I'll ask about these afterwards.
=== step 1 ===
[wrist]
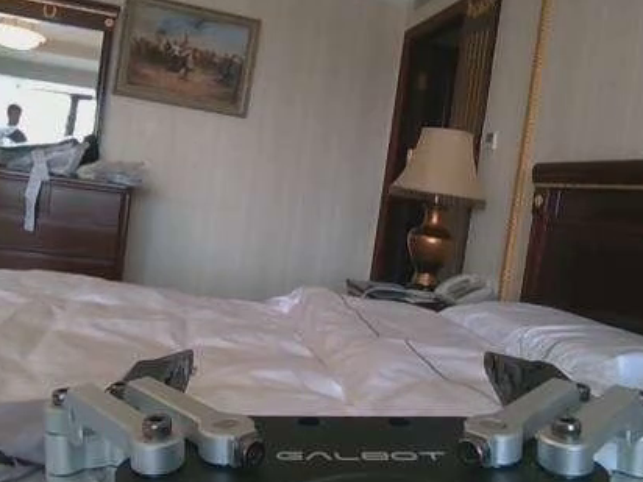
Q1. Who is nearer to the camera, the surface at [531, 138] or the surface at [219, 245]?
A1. surface at [531, 138]

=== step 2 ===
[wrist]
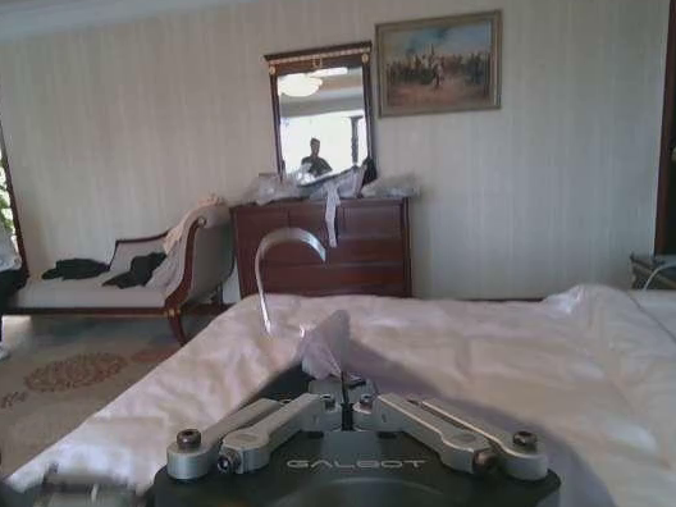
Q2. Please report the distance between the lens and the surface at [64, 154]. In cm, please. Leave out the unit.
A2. 404

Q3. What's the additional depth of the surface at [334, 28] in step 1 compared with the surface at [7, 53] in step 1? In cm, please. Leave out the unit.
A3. 53

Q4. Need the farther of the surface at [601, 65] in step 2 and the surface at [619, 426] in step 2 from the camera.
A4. surface at [601, 65] in step 2

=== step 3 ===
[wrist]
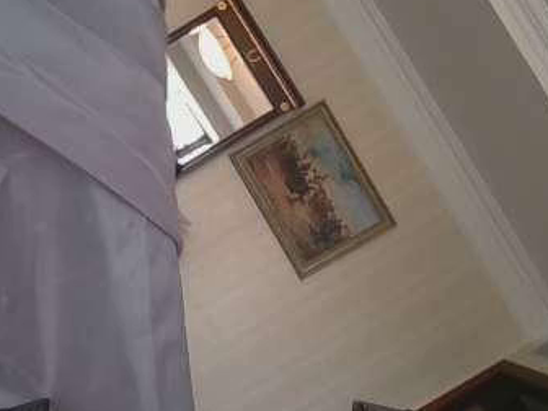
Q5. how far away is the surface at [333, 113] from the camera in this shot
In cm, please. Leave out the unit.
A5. 376

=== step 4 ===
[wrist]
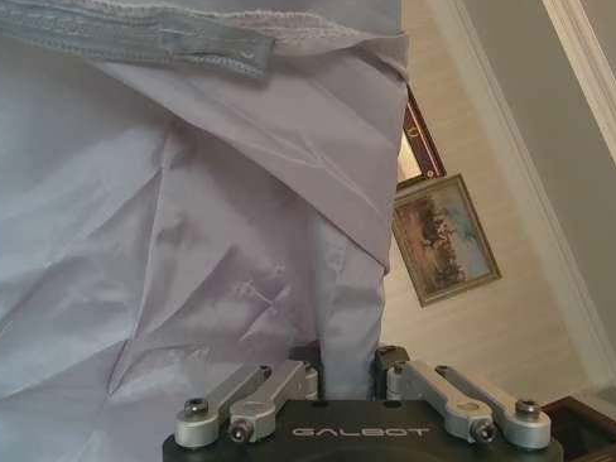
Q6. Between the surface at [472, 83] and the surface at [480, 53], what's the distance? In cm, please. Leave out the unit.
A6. 23

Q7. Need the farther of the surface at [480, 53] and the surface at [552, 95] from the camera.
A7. surface at [480, 53]

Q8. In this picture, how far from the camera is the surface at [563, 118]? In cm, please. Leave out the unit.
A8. 295

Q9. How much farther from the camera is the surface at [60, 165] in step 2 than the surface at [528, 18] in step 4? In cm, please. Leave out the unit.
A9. 115

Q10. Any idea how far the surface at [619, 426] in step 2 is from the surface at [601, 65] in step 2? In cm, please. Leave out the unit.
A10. 309

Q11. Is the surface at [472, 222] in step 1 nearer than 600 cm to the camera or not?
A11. yes

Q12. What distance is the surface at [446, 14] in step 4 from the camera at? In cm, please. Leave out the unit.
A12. 374

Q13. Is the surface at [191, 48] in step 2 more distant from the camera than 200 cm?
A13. yes

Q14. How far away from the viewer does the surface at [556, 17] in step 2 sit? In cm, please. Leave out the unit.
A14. 328

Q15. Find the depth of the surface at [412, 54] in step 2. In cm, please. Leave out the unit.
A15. 345

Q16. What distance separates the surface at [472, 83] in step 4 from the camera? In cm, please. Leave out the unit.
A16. 369

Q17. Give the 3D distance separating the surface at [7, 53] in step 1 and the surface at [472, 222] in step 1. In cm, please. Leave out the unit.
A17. 272

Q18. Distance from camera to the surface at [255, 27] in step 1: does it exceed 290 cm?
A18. yes

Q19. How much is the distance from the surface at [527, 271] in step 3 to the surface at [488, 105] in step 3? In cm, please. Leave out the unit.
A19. 107

